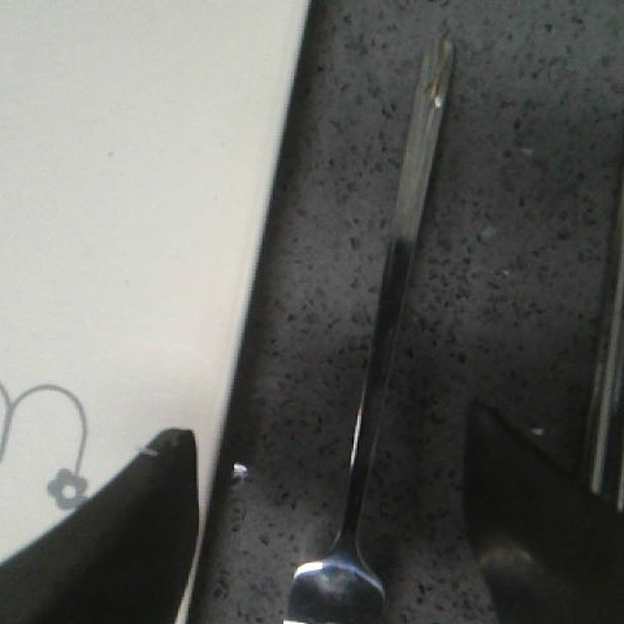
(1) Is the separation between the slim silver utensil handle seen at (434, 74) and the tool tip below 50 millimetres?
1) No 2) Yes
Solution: 1
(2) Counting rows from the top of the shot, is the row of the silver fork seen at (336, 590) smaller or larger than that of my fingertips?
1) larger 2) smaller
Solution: 1
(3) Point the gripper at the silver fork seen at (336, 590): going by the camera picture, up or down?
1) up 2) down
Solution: 2
